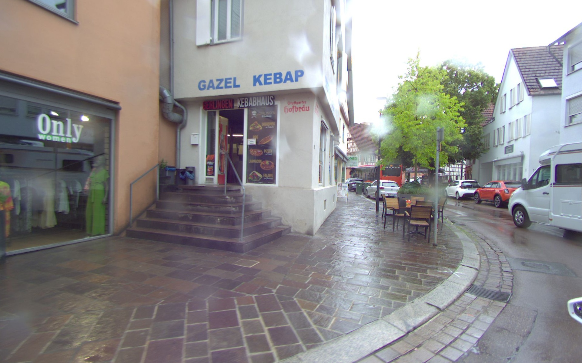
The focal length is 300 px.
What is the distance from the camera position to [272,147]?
773 centimetres

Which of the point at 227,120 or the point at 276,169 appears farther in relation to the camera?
the point at 227,120

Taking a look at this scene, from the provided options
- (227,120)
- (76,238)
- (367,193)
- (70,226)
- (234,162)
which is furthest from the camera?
(367,193)

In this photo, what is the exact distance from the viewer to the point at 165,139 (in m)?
8.54

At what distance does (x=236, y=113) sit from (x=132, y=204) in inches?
182

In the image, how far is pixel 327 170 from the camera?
12.5 m

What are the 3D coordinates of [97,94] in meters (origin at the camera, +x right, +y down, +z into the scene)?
(-4.02, -1.77, 6.13)

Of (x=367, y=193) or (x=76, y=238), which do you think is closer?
(x=76, y=238)

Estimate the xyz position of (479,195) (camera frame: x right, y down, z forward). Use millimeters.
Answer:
(12070, 758, 19355)

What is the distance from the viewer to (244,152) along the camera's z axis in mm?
8024

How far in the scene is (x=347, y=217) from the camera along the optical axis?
408 inches

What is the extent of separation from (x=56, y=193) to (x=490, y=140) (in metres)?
32.1

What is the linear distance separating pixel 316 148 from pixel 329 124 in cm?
371

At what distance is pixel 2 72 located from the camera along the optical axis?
478 cm

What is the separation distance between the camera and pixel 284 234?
7.30 m

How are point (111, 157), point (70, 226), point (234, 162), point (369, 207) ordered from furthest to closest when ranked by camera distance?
point (369, 207)
point (234, 162)
point (70, 226)
point (111, 157)

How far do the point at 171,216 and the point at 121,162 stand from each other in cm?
160

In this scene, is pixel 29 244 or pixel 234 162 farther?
pixel 234 162

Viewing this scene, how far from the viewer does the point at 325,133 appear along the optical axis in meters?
10.5

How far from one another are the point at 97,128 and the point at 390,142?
10321 millimetres

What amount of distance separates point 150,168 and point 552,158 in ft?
37.7

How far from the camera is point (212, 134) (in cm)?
864

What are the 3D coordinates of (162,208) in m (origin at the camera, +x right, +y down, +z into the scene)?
(-3.11, 0.58, 7.11)
